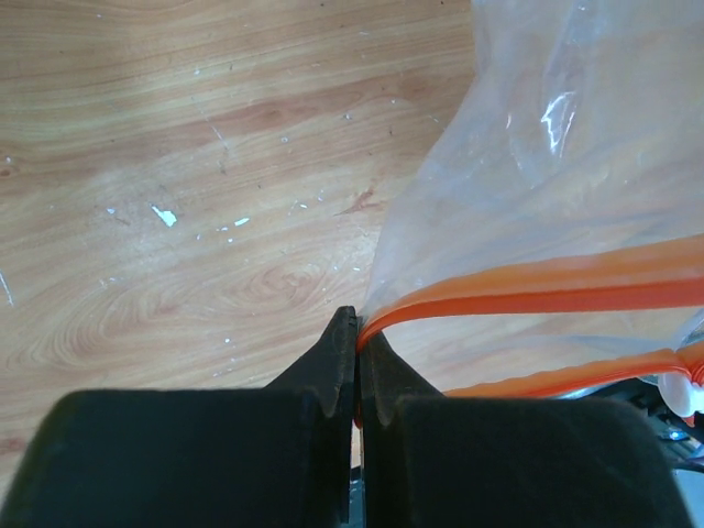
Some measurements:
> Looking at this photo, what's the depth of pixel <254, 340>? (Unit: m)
about 0.280 meters
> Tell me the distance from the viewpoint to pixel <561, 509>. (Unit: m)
about 0.029 meters
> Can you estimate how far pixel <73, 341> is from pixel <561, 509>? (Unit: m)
about 0.289 meters
